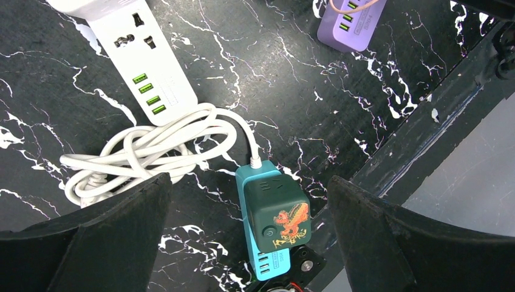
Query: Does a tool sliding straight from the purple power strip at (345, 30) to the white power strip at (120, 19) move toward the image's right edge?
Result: no
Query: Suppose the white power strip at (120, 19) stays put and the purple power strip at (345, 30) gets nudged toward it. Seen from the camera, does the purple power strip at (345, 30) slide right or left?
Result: left
